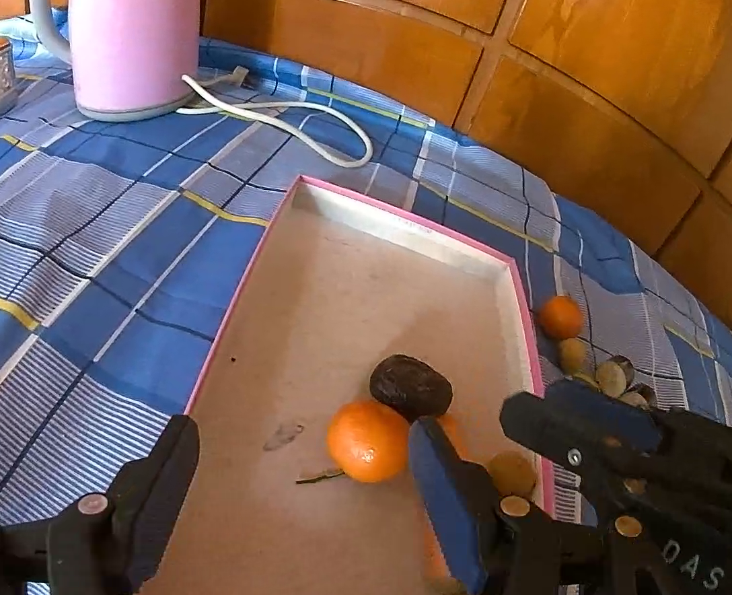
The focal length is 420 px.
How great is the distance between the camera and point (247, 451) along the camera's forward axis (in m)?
0.177

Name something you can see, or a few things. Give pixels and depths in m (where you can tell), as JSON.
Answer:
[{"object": "white cord", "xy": [363, 145]}, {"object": "small tan fruit", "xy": [510, 470], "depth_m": 0.200}, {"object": "dark brown fruit", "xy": [409, 388], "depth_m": 0.202}, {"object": "pink-rimmed tray", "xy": [440, 241], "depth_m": 0.319}, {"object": "pink kettle", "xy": [130, 12], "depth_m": 0.267}]

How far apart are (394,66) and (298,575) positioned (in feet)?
1.705

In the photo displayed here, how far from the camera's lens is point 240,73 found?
460mm

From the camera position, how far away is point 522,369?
26.0 cm

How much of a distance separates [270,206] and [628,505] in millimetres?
299

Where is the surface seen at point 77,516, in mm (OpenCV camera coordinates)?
(-55, 43, 57)

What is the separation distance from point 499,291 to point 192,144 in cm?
29.6

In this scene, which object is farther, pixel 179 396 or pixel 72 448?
pixel 179 396

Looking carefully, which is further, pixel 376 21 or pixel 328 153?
pixel 376 21

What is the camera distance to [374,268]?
295 mm

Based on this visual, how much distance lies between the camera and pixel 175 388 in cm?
19.1

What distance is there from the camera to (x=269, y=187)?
0.330 m

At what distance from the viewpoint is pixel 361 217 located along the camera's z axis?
12.30 inches

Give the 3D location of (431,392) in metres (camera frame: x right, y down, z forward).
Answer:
(0.034, 0.047, 0.205)

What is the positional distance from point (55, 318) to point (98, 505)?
174 millimetres

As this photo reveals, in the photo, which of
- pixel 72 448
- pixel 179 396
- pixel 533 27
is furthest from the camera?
pixel 533 27

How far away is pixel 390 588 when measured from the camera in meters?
0.155
